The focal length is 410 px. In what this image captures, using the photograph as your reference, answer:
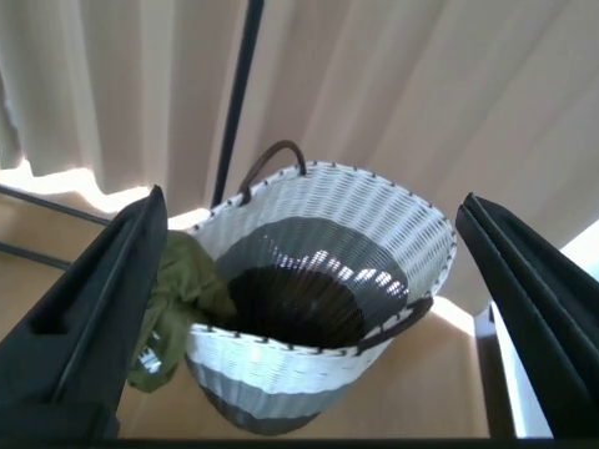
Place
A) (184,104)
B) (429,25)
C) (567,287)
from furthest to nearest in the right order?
1. (184,104)
2. (429,25)
3. (567,287)

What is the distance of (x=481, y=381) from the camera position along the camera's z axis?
1.099 metres

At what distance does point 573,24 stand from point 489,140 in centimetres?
24.5

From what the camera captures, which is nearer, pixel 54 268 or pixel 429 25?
pixel 429 25

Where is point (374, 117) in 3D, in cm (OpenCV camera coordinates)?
(15.5, -21.9, 84.5)

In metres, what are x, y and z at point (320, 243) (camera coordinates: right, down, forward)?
(0.045, 0.043, 0.904)

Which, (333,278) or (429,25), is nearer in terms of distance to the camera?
(429,25)

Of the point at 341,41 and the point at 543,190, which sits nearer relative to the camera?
the point at 341,41

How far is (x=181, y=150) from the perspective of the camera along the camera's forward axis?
3.250 feet

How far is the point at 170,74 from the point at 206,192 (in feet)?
1.114

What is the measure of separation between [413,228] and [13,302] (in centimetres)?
86.3

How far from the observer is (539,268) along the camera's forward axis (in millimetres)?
144

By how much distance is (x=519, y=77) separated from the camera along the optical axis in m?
0.769

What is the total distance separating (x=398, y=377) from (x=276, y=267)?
44.2 cm

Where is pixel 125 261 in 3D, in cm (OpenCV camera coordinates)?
(-6.3, 1.3, 14.6)

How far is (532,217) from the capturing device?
3.340 feet

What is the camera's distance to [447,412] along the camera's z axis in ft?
3.338

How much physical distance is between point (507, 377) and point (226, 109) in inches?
36.98

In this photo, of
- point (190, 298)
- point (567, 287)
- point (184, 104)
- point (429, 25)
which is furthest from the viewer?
point (184, 104)

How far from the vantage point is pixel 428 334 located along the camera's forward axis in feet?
3.754

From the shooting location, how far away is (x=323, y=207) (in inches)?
33.20

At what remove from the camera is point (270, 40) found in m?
0.753

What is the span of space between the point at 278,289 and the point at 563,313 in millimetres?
823
